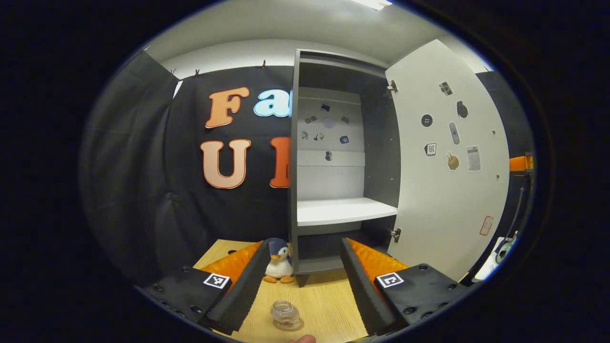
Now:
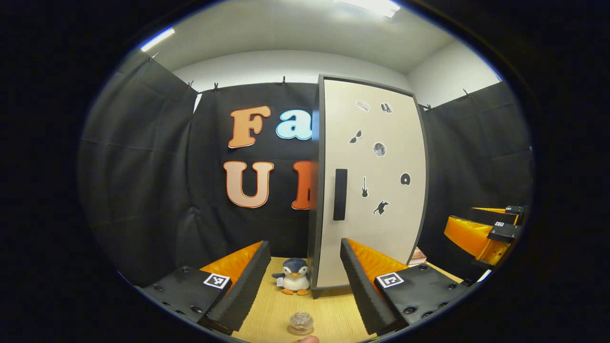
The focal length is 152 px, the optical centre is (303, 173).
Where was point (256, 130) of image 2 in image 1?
[234, 110]
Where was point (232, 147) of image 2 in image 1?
[209, 127]
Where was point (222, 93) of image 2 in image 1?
[203, 78]
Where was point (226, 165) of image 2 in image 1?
[202, 145]
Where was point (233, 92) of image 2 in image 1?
[214, 76]
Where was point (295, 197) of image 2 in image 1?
[273, 175]
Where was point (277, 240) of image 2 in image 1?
[255, 222]
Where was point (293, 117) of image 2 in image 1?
[271, 96]
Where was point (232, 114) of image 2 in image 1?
[211, 96]
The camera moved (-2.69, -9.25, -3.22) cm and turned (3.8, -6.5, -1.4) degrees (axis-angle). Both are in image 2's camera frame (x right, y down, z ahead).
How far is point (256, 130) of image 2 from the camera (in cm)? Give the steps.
In image 1: (234, 110)
Lens distortion: too large to triangulate
Estimated depth ≈ 92.4 cm
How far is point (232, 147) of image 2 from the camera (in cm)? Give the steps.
In image 1: (209, 127)
Lens distortion: too large to triangulate
Estimated depth ≈ 90.4 cm
